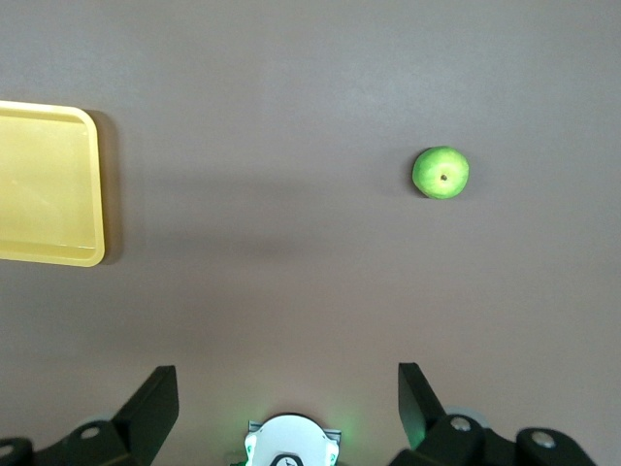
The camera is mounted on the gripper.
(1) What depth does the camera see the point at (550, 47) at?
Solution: Approx. 54.6 cm.
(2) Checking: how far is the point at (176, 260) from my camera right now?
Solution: Approx. 66.3 cm.
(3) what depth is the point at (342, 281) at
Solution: Approx. 66.0 cm.
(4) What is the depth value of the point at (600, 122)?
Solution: Approx. 57.1 cm.
